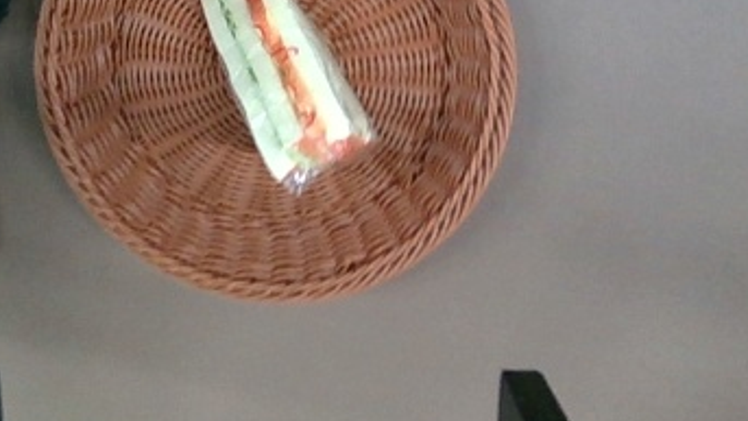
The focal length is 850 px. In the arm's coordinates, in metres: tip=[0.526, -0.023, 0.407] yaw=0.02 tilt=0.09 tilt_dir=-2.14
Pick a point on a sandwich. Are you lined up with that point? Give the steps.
Sandwich: pixel (282, 66)
Going straight down, the gripper lands at: (320, 73)
Error right in the image ≈ -0.022 m
Error up in the image ≈ 0.002 m
Image right, in the arm's axes = (cos(yaw), sin(yaw)) = (cos(0.02), sin(0.02)) = (1.000, 0.020)
Image up, in the arm's axes = (-sin(yaw), cos(yaw)) = (-0.020, 1.000)
Move = error right · image right + error up · image up = -0.022 · (1.000, 0.020) + 0.002 · (-0.020, 1.000) = (-0.022, 0.002) m
Goal = tip + move = (0.526, -0.023) + (-0.022, 0.002) = (0.504, -0.021) m
Distance to move = √((-0.022)² + 0.002²) = 0.022 m
Lined up (within 0.02 m)? 0.022 ≥ 0.02, so no
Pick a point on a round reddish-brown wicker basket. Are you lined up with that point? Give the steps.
Round reddish-brown wicker basket: pixel (140, 121)
Going straight down, the gripper lands at: (320, 73)
Error right in the image ≈ -0.125 m
Error up in the image ≈ -0.051 m
Image right, in the arm's axes = (cos(yaw), sin(yaw)) = (cos(0.02), sin(0.02)) = (1.000, 0.020)
Image up, in the arm's axes = (-sin(yaw), cos(yaw)) = (-0.020, 1.000)
Move = error right · image right + error up · image up = -0.125 · (1.000, 0.020) + (-0.051) · (-0.020, 1.000) = (-0.124, -0.053) m
Goal = tip + move = (0.526, -0.023) + (-0.124, -0.053) = (0.402, -0.076) m
Distance to move = √((-0.124)² + (-0.053)²) = 0.135 m
Lined up (within 0.02 m)? 0.135 ≥ 0.02, so no
